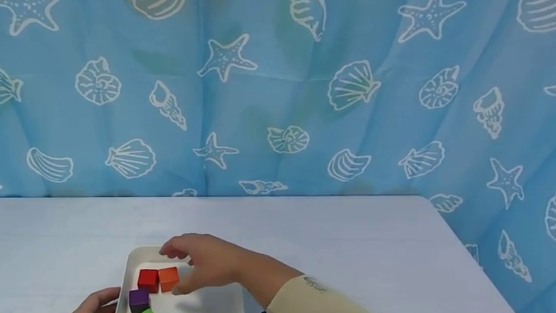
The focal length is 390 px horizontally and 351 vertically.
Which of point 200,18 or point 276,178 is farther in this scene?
point 276,178

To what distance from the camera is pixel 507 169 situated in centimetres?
80.9

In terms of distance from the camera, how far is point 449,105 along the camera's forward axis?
0.796 m

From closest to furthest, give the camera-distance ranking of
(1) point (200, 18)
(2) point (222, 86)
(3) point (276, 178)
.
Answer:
(1) point (200, 18)
(2) point (222, 86)
(3) point (276, 178)

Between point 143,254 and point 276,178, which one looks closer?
point 143,254

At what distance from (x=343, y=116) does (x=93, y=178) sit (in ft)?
1.646

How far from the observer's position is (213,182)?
0.796 m

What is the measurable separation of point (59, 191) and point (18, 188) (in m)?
0.078

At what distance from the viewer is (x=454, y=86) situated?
0.765m

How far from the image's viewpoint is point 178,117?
68.1 centimetres

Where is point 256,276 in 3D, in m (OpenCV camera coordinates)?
(-0.028, 0.169, 0.487)

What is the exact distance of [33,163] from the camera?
67.8 cm

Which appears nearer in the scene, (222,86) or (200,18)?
(200,18)

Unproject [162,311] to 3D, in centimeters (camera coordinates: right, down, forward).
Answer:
(-17.5, 26.2, 56.1)

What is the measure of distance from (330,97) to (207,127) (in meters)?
0.228

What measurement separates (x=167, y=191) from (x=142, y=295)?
0.929 feet

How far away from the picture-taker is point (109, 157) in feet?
2.320

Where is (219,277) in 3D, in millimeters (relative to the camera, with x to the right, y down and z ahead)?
(-79, 180, 507)

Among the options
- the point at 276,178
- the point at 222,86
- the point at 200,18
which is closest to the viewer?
the point at 200,18

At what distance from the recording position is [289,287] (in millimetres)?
460

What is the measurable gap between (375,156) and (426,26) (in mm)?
284

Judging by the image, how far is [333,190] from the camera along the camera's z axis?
861 millimetres

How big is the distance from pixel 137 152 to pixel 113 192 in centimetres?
12.5
